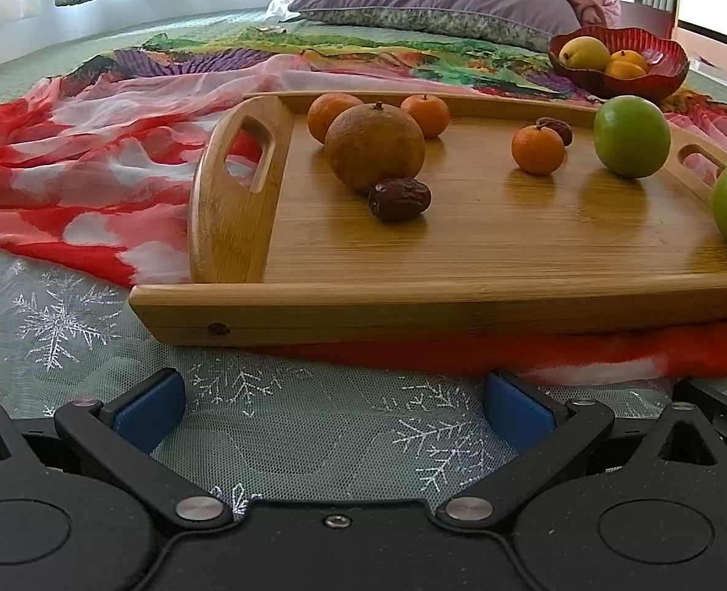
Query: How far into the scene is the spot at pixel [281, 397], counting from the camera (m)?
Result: around 0.146m
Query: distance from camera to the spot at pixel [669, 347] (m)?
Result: around 0.158m
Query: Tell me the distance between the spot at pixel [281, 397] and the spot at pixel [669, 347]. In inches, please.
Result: around 6.0in
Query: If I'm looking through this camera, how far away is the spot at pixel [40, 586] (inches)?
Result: around 1.5in
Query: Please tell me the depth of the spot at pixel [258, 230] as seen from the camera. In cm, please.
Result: around 20.3cm
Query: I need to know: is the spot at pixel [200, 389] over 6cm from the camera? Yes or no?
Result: yes
